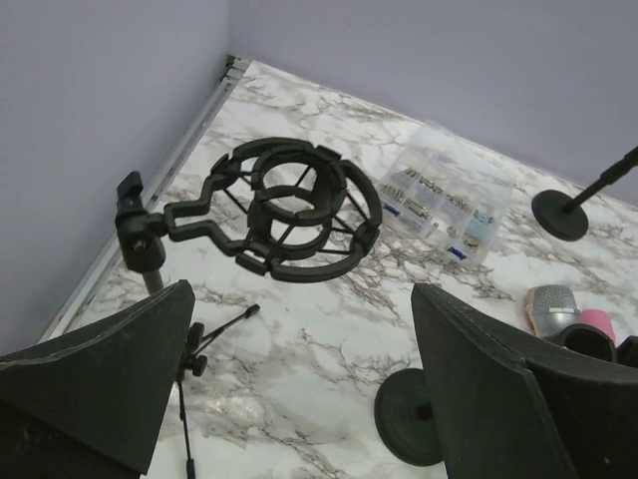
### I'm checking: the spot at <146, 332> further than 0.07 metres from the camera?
yes

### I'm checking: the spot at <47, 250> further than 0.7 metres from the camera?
no

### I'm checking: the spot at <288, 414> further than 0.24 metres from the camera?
yes

